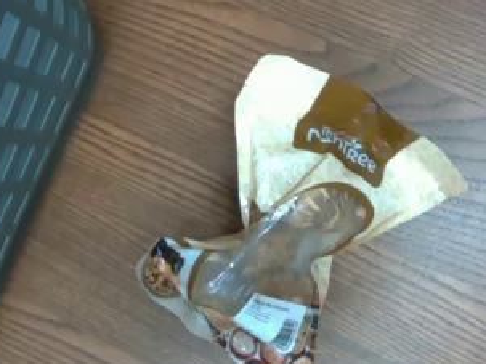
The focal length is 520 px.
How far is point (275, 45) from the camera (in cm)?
39.0
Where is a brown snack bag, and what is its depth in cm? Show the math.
Pixel: (342, 175)
Edges: (199, 335), (378, 104)
Size in pixels = sqrt((378 - 199)^2 + (335 - 104)^2) = 292 px
True size: about 19.2 cm
Distance from the camera = focal length * true size / size in pixels = 520 * 19.2 / 292 = 34.2 cm
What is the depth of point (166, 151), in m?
0.406
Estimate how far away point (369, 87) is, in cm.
38.0
